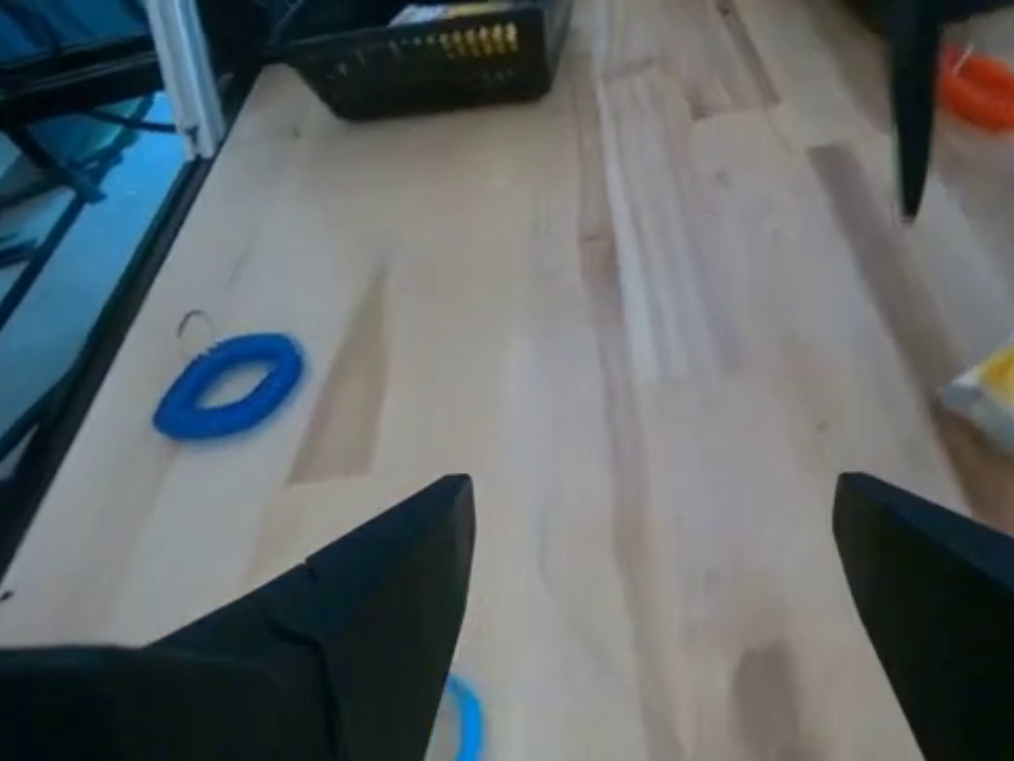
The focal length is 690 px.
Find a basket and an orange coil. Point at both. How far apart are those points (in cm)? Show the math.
Basket: at (465, 62), depth ≈ 35.0 cm
Orange coil: at (981, 87), depth ≈ 29.7 cm
Offset in the image plane ≈ 23.8 cm
Depth offset = 35.0 − 29.7 = 5.3 cm
Distance = √(offset in the image plane² + depth offset²) = √(23.8² + 5.3²) = 24.4 cm
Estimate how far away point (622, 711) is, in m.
0.174
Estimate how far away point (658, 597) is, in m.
0.191
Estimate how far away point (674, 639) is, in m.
0.183
